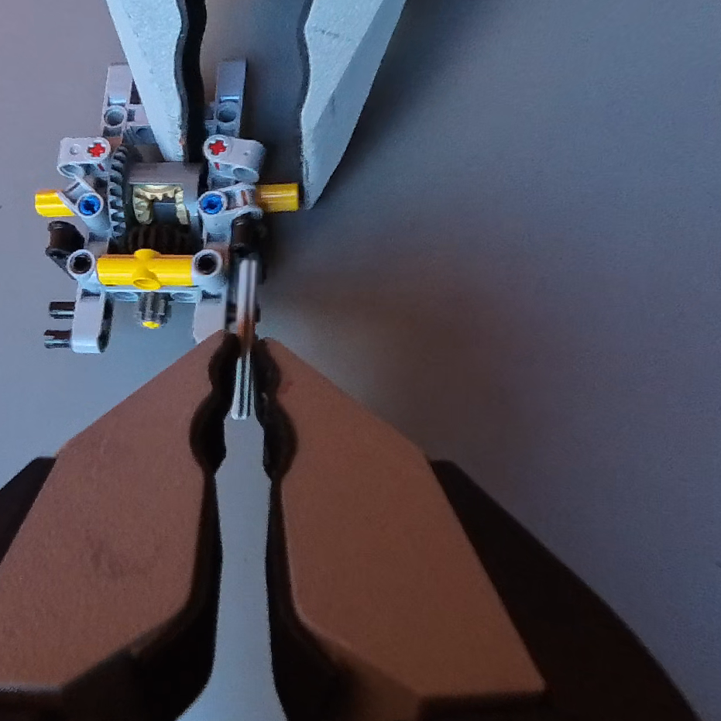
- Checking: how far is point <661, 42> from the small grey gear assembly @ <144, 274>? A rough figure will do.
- About 6 inches, straight-line.
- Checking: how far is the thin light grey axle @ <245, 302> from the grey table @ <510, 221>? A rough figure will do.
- About 3 inches, straight-line.
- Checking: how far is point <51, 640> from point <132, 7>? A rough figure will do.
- About 5 inches, straight-line.
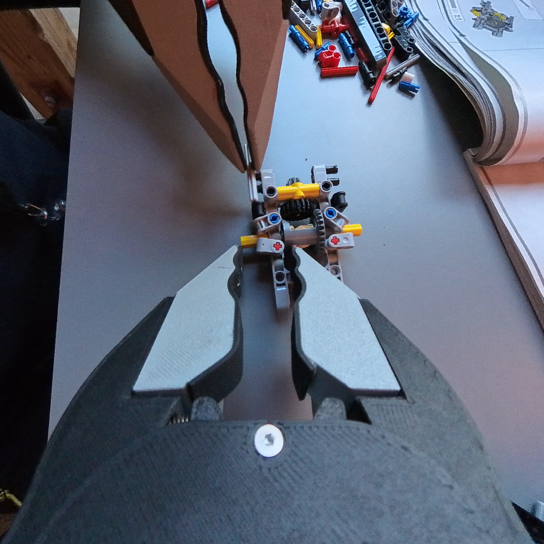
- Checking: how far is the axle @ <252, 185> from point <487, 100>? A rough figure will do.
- About 7 inches, straight-line.
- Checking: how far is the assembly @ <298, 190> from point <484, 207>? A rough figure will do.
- About 6 inches, straight-line.
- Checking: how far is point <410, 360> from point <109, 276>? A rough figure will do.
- About 6 inches, straight-line.
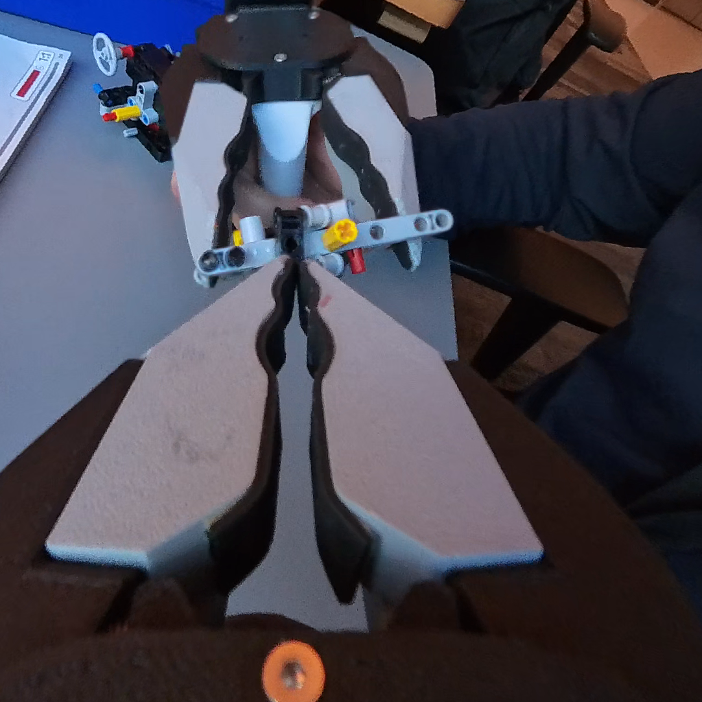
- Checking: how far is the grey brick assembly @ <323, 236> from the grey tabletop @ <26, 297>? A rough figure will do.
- About 7 inches, straight-line.
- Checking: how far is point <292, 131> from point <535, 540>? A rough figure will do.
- About 9 inches, straight-line.
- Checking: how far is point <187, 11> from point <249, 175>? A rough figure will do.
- About 8 inches, straight-line.
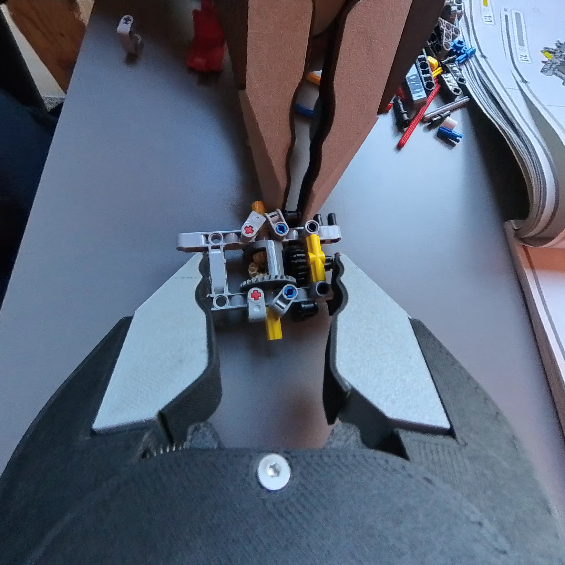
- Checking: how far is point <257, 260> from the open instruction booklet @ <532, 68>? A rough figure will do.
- About 10 inches, straight-line.
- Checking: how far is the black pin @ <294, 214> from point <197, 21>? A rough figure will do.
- About 6 inches, straight-line.
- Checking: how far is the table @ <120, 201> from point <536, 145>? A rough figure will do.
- About 10 inches, straight-line.
